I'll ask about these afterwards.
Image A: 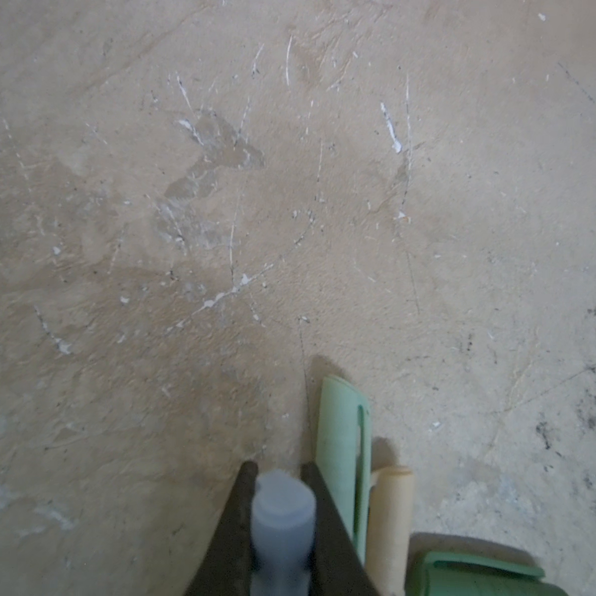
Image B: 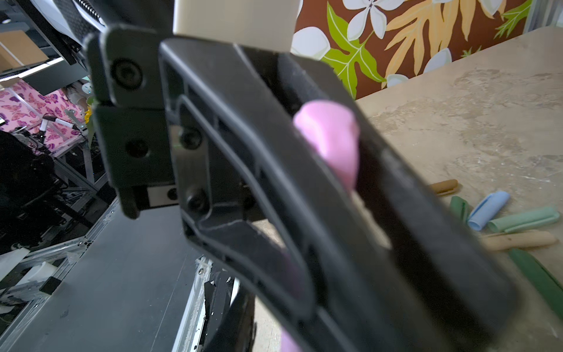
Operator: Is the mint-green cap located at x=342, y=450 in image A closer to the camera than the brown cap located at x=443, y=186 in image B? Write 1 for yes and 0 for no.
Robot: 1
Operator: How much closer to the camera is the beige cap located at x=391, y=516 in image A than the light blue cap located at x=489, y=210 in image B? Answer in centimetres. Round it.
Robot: 12 centimetres
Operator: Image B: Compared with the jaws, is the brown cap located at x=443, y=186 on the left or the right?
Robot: Right
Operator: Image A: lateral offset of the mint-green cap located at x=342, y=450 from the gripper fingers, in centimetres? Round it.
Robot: Right 2 centimetres
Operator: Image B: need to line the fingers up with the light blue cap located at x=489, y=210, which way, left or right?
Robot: Right
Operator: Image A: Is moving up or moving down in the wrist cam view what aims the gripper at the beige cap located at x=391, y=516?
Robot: Down
